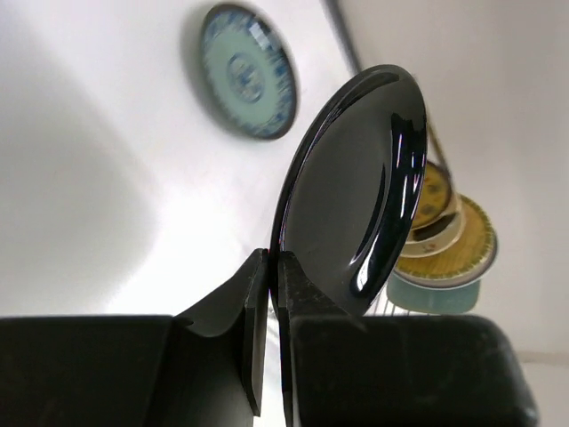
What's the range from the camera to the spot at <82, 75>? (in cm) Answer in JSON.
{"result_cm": 25.7}
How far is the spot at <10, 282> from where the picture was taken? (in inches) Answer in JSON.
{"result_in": 8.5}
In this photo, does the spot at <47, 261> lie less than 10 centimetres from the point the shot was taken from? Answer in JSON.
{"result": false}
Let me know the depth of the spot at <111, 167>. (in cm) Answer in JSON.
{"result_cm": 27.0}
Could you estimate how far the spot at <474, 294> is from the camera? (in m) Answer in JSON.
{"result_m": 0.493}
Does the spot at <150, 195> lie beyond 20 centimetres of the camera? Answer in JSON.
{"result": true}
